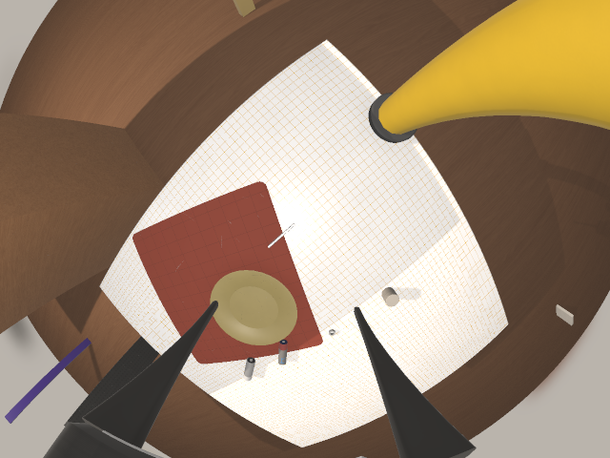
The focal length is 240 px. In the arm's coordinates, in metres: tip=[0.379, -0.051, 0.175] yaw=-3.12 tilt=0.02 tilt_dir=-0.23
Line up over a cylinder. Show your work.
Cylinder: at (390, 297)
Spot straight below the gripper: (299, 226)
Error right in the picture ~ 0.175 m
Error up in the picture ~ -0.121 m
Picture right, in the arm's axes = (cos(yaw), sin(yaw)) = (cos(-3.12), sin(-3.12)) = (-1.000, -0.022)
Picture up, in the arm's axes = (-sin(yaw), cos(yaw)) = (0.022, -1.000)
Move = error right * picture right + error up * picture up = 0.175 * (-1.000, -0.022) + (-0.121) * (0.022, -1.000) = (-0.178, 0.117) m
Goal = tip + move = (0.379, -0.051) + (-0.178, 0.117) = (0.201, 0.066) m
Length of the move = sqrt((-0.178)**2 + 0.117**2) = 0.213 m
Lined up before moving (within 0.02 m)? 0.213 >= 0.02, so no
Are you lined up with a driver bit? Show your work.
Driver bit: at (281, 236)
Spot straight below the gripper: (299, 226)
Error right in the picture ~ -0.031 m
Error up in the picture ~ -0.017 m
Picture right, in the arm's axes = (cos(yaw), sin(yaw)) = (cos(-3.12), sin(-3.12)) = (-1.000, -0.022)
Picture up, in the arm's axes = (-sin(yaw), cos(yaw)) = (0.022, -1.000)
Move = error right * picture right + error up * picture up = -0.031 * (-1.000, -0.022) + (-0.017) * (0.022, -1.000) = (0.031, 0.018) m
Goal = tip + move = (0.379, -0.051) + (0.031, 0.018) = (0.410, -0.033) m
Length of the move = sqrt(0.031**2 + 0.018**2) = 0.036 m
Lined up (within 0.02 m)? 0.036 >= 0.02, so no
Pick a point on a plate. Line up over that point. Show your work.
Plate: at (254, 307)
Spot straight below the gripper: (299, 226)
Error right in the picture ~ -0.087 m
Error up in the picture ~ -0.170 m
Picture right, in the arm's axes = (cos(yaw), sin(yaw)) = (cos(-3.12), sin(-3.12)) = (-1.000, -0.022)
Picture up, in the arm's axes = (-sin(yaw), cos(yaw)) = (0.022, -1.000)
Move = error right * picture right + error up * picture up = -0.087 * (-1.000, -0.022) + (-0.170) * (0.022, -1.000) = (0.083, 0.172) m
Goal = tip + move = (0.379, -0.051) + (0.083, 0.172) = (0.462, 0.121) m
Length of the move = sqrt(0.083**2 + 0.172**2) = 0.191 m
Lined up before moving (within 0.02 m)? 0.191 >= 0.02, so no
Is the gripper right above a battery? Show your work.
Battery: at (282, 352)
Spot straight below the gripper: (299, 226)
Error right in the picture ~ -0.028 m
Error up in the picture ~ -0.273 m
Picture right, in the arm's axes = (cos(yaw), sin(yaw)) = (cos(-3.12), sin(-3.12)) = (-1.000, -0.022)
Picture up, in the arm's axes = (-sin(yaw), cos(yaw)) = (0.022, -1.000)
Move = error right * picture right + error up * picture up = -0.028 * (-1.000, -0.022) + (-0.273) * (0.022, -1.000) = (0.022, 0.274) m
Goal = tip + move = (0.379, -0.051) + (0.022, 0.274) = (0.401, 0.223) m
Length of the move = sqrt(0.022**2 + 0.274**2) = 0.275 m
Lined up (within 0.02 m)? 0.275 >= 0.02, so no
